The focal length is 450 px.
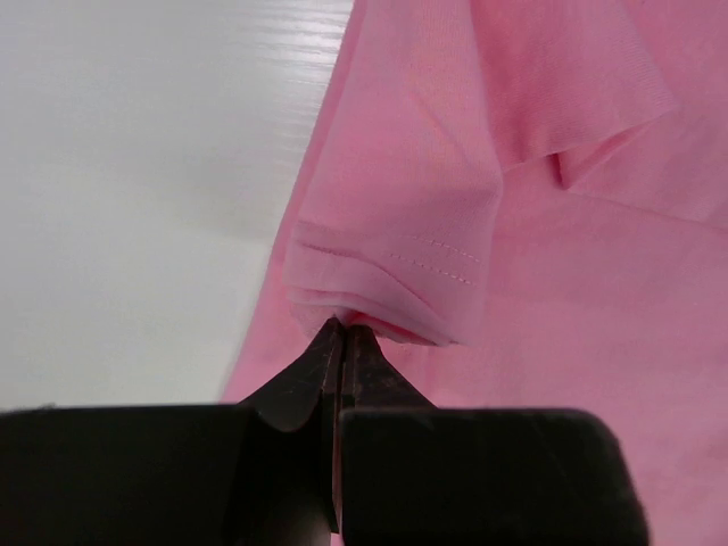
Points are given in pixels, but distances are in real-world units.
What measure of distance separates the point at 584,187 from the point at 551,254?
0.025 meters

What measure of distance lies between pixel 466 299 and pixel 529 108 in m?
0.065

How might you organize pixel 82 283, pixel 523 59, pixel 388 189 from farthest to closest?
pixel 82 283, pixel 388 189, pixel 523 59

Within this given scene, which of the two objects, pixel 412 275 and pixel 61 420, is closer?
pixel 61 420

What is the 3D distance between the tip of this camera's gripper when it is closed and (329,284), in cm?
1.6

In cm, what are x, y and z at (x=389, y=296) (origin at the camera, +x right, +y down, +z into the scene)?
(0.7, 0.6, 14.8)

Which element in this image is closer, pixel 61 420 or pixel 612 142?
pixel 61 420

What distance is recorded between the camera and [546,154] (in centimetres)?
12.7

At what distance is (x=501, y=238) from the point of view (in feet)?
0.516

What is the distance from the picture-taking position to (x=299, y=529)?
0.233ft

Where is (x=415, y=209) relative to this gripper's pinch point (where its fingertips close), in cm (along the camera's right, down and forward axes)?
(2.2, -3.9, -0.2)

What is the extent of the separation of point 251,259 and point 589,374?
0.475 ft

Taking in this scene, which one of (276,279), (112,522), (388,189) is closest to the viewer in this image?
(112,522)

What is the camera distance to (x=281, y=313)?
19.6 centimetres

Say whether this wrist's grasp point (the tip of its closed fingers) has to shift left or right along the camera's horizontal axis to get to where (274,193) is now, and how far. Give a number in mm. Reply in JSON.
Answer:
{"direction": "left", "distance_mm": 30}

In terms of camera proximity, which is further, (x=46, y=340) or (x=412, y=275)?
(x=46, y=340)

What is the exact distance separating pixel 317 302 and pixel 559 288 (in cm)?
8.7

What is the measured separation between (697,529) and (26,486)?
0.826 ft

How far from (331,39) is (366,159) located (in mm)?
40

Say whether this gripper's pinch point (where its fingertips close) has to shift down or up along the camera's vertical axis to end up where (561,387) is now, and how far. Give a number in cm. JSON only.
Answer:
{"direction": "down", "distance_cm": 2.7}

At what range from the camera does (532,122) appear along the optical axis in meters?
0.125

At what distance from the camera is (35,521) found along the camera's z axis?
2.9cm

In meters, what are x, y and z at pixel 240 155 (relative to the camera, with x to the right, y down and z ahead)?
(-0.048, -0.047, 0.168)

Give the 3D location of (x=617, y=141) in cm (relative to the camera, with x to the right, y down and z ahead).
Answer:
(6.9, -3.8, 12.2)

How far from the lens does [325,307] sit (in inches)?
6.04

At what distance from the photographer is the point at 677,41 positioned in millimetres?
121

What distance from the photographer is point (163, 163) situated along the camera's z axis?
0.584 feet
